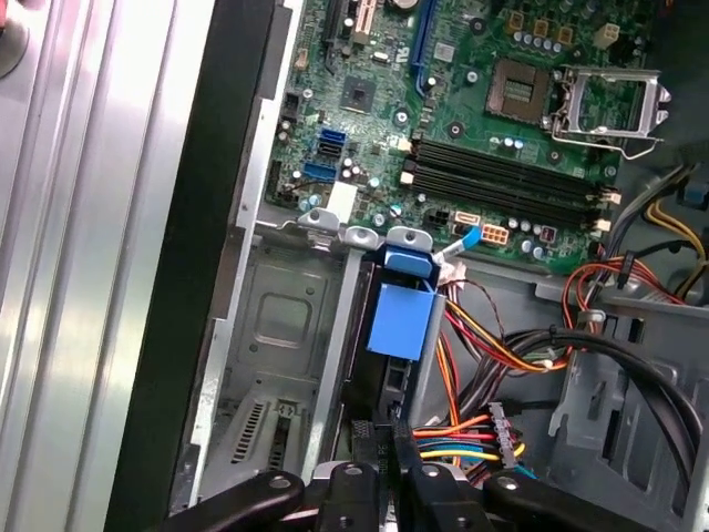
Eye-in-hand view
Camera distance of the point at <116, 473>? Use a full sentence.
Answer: The point at <116, 473> sits 14.3 cm from the camera.
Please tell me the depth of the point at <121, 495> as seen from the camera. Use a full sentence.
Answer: The point at <121, 495> has a depth from the camera of 14.3 cm.
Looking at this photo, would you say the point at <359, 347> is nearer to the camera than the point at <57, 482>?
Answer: Yes.
